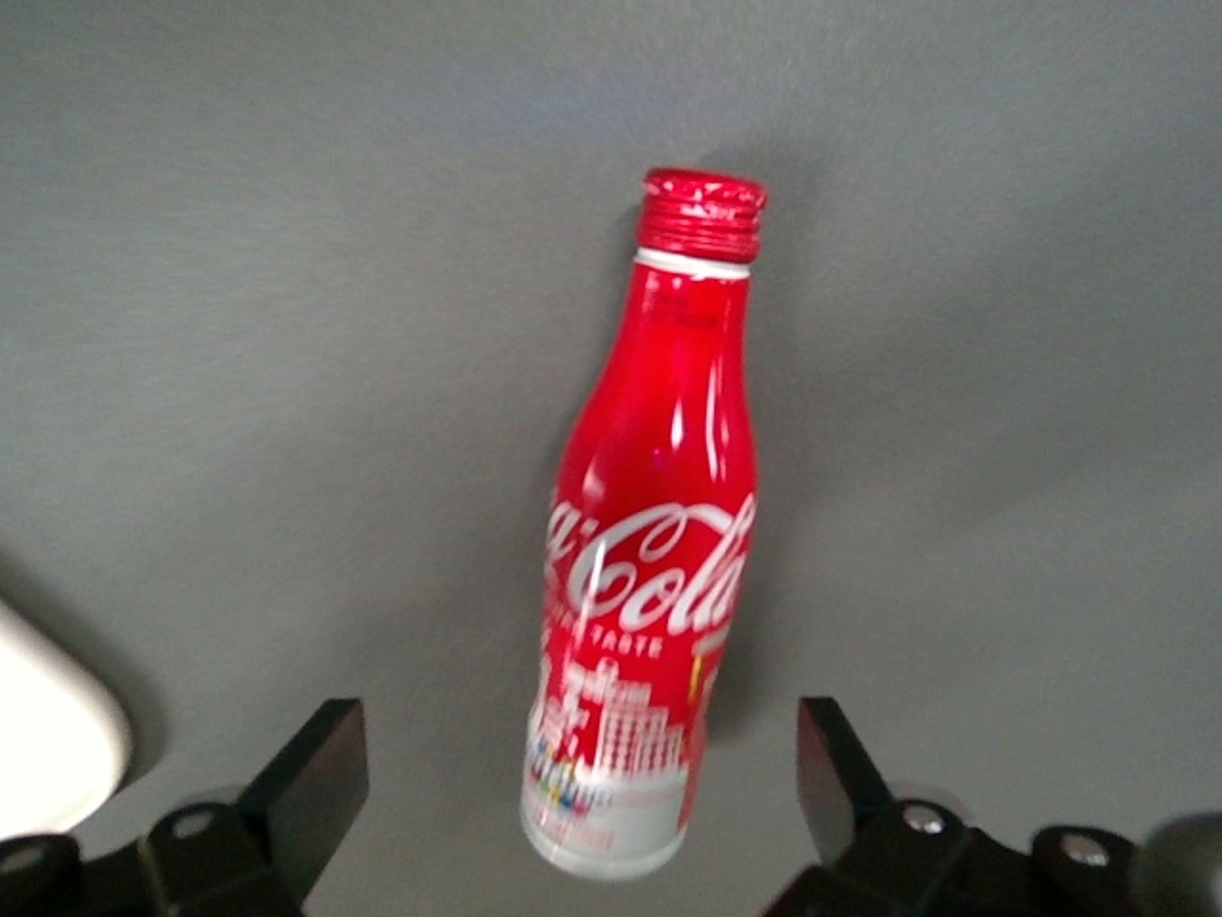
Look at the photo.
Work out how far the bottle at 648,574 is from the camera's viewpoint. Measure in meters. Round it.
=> 0.16 meters
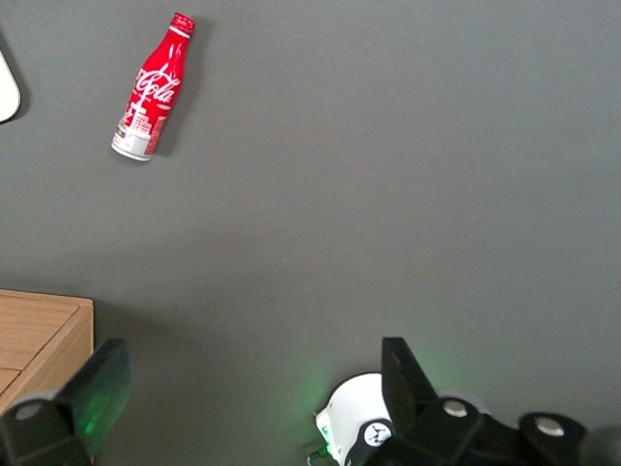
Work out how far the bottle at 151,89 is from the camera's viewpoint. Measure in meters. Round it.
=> 0.52 meters
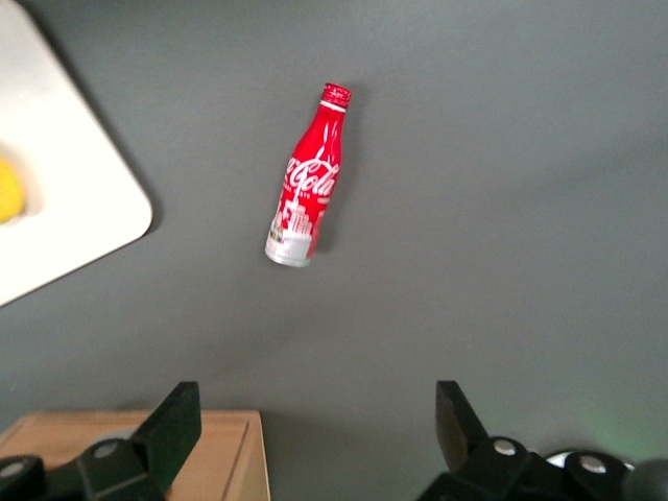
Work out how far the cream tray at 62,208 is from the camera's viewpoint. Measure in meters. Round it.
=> 0.43 meters
